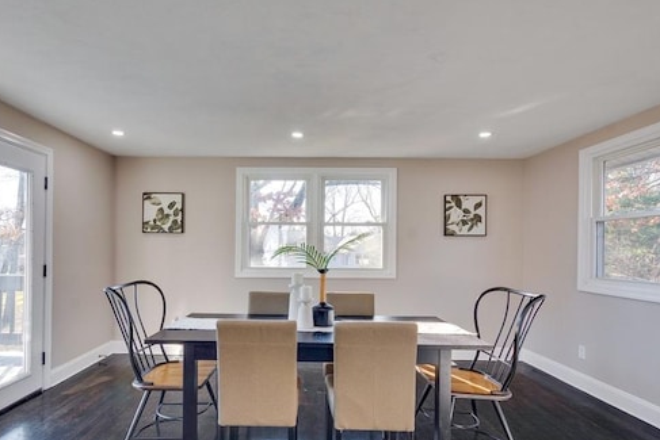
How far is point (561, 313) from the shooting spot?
4.09 meters

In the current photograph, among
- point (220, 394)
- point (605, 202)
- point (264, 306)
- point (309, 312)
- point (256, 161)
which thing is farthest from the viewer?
point (256, 161)

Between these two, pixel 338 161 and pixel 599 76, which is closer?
pixel 599 76

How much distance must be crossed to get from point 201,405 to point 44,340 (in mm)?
1547

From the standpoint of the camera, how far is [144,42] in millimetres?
1973

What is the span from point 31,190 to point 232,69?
216cm

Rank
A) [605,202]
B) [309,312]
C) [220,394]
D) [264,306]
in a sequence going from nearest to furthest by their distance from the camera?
1. [220,394]
2. [309,312]
3. [264,306]
4. [605,202]

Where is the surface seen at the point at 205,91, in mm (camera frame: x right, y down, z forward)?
(-867, -879, 2606)

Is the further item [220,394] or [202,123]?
[202,123]

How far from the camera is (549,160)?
4.40 meters

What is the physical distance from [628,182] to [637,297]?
0.99 meters

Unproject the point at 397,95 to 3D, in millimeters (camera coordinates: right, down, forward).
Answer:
(455, -863, 2783)

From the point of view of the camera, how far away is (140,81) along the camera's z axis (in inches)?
95.8

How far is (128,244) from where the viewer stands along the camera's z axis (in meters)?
4.32

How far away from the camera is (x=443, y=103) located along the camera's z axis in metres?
2.96

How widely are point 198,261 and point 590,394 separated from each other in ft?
13.4

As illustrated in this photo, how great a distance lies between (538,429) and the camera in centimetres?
285

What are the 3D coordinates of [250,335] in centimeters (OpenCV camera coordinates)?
(-40, 57, 183)

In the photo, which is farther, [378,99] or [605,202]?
[605,202]

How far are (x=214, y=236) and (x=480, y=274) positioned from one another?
316cm

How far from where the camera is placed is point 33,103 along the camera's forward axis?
108 inches

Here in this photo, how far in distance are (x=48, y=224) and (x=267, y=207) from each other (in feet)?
7.29

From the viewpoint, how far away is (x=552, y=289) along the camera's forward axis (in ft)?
13.9
